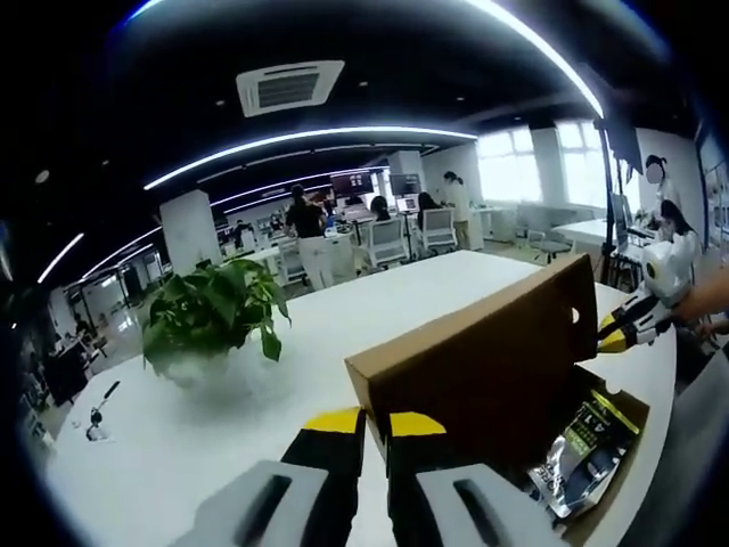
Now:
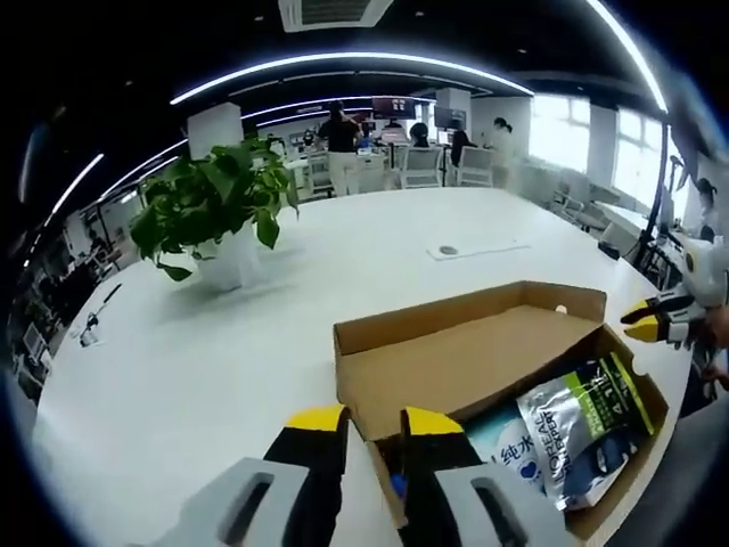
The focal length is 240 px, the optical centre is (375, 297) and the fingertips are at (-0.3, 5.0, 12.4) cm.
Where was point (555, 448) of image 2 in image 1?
[549, 475]
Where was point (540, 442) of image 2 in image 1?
[536, 474]
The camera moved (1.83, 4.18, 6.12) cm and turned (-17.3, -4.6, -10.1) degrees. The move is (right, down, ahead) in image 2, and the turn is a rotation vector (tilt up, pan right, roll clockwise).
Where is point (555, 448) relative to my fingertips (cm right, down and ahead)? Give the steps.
Match in image 1: (549, 475)
Lens distortion: too large to triangulate
Estimated depth ~ 12.3 cm
Right of the camera ~ 14.5 cm
Down from the camera ~ 12.1 cm
From the fingertips = (right, down, depth) - fingertips = (14.5, 12.1, 12.3) - (-0.3, 5.0, 12.4) = (14.8, 7.1, -0.1) cm
Is that point where the fingertips would close? no
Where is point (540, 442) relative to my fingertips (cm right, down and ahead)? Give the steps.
Match in image 1: (536, 474)
Lens distortion: too large to triangulate
Estimated depth ~ 13.2 cm
Right of the camera ~ 13.2 cm
Down from the camera ~ 11.6 cm
From the fingertips = (right, down, depth) - fingertips = (13.2, 11.6, 13.2) - (-0.3, 5.0, 12.4) = (13.5, 6.6, 0.8) cm
Is that point where the fingertips would close? no
